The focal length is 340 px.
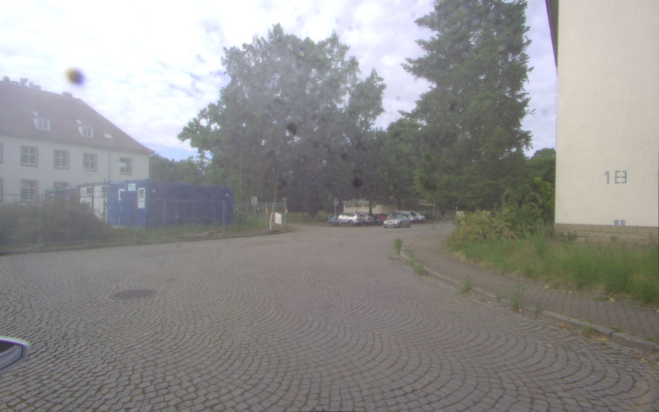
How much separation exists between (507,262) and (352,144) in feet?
159

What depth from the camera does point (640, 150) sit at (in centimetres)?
1249

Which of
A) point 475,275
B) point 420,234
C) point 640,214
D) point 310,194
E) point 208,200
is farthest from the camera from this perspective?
point 310,194

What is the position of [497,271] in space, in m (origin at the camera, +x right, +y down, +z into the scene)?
(4.39, 1.50, 8.82)

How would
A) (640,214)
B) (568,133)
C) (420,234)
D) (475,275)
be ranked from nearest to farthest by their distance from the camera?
(475,275)
(640,214)
(568,133)
(420,234)

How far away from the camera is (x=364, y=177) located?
5019 centimetres

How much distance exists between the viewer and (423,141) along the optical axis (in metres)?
16.8

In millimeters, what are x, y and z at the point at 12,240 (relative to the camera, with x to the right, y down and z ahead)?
(-12520, 1081, 13274)

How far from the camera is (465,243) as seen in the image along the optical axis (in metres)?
10.6

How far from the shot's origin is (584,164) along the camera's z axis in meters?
13.5

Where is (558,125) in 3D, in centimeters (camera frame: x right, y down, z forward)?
(949, -346, 1398)

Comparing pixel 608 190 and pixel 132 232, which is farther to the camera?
pixel 132 232

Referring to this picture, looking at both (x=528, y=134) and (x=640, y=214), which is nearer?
(x=640, y=214)

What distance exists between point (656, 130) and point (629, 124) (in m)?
0.79

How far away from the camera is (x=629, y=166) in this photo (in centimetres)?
1268

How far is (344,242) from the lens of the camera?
1746 centimetres

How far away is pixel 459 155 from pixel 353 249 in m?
6.94

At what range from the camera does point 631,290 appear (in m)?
5.73

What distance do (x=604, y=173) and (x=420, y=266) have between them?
9.51 m

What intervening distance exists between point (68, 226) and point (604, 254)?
60.5ft

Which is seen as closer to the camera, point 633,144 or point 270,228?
point 633,144

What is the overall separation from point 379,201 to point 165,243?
5575 centimetres

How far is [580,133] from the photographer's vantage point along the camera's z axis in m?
13.6
